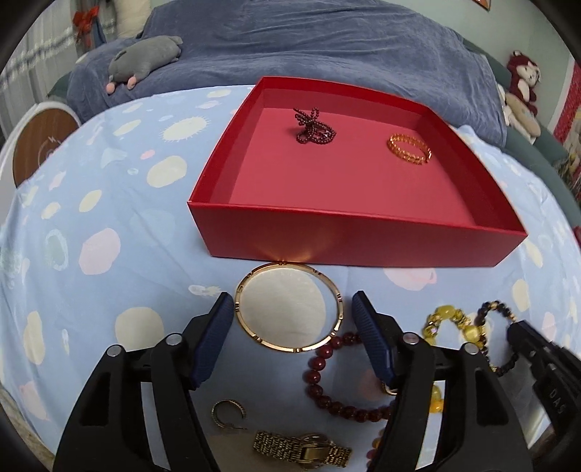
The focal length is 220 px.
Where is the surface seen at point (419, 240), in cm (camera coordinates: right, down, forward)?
(7.1, 0.2, 10.9)

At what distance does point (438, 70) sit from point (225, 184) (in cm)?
135.4

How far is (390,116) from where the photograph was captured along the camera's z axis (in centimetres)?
26.2

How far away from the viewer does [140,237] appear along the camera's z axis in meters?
0.139

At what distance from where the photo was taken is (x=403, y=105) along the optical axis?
24.7cm

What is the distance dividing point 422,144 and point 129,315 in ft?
1.118

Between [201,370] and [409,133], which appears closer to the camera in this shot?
[201,370]

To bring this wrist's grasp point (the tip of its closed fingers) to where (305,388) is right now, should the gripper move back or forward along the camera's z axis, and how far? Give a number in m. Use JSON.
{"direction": "back", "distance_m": 0.037}

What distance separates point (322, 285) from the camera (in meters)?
0.129

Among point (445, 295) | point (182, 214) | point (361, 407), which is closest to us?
point (361, 407)

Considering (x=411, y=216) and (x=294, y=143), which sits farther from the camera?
(x=294, y=143)

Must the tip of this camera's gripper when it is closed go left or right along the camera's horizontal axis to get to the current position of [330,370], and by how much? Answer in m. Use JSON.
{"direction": "right", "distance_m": 0.021}

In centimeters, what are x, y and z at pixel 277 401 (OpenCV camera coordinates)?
(-0.6, 8.2, 8.9)

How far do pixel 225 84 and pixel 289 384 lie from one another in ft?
2.816

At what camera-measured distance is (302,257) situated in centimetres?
13.0

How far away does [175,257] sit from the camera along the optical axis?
13.3 centimetres

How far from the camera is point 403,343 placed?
0.225 feet

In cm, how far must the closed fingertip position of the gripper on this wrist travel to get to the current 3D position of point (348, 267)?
4.0

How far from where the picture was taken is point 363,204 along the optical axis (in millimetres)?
170

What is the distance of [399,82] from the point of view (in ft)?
2.279

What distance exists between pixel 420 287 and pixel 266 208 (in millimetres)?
113

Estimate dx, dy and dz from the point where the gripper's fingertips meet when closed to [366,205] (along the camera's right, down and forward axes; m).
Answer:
(0.060, -0.059, 0.039)

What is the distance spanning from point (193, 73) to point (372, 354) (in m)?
0.953

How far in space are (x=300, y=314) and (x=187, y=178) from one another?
0.149 m

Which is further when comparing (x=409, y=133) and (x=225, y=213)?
(x=409, y=133)

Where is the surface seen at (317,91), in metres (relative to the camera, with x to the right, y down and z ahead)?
(0.034, -0.189, 0.247)

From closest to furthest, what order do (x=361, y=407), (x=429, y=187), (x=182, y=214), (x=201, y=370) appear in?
(x=201, y=370)
(x=361, y=407)
(x=182, y=214)
(x=429, y=187)
